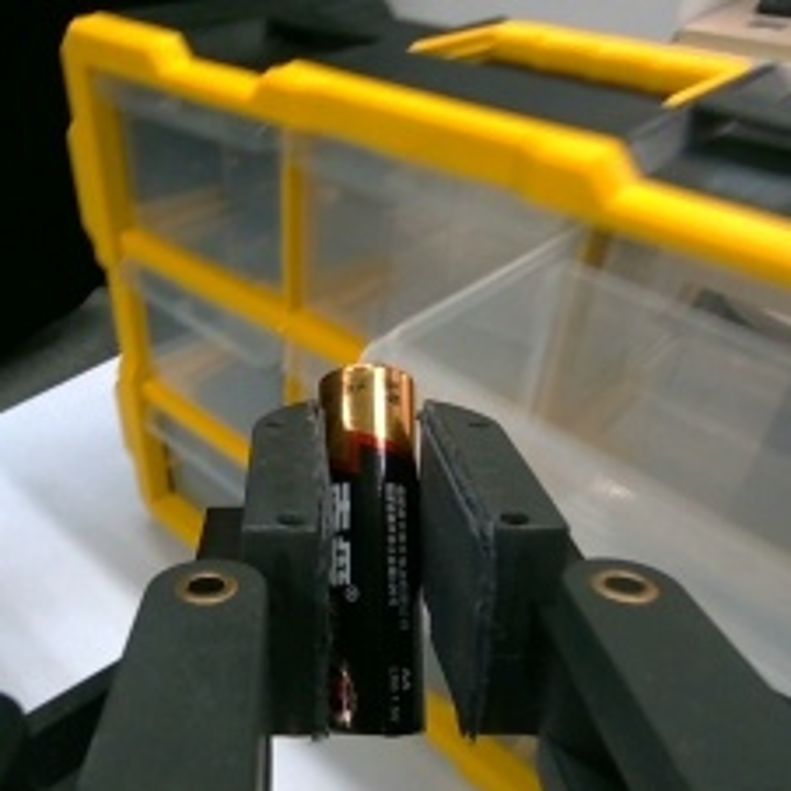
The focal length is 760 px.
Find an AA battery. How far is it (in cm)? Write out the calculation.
Pixel: (365, 397)
Edge pixels: (367, 365), (376, 732)
Apparent span = sqrt((376 - 367)**2 + (732 - 365)**2) = 367 px
True span ~ 5.3 cm
Distance = focal length * true span / apparent span = 760 * 5.3 / 367 = 11.0 cm
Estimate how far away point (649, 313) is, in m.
0.189
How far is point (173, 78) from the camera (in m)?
0.300
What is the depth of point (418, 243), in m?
0.263
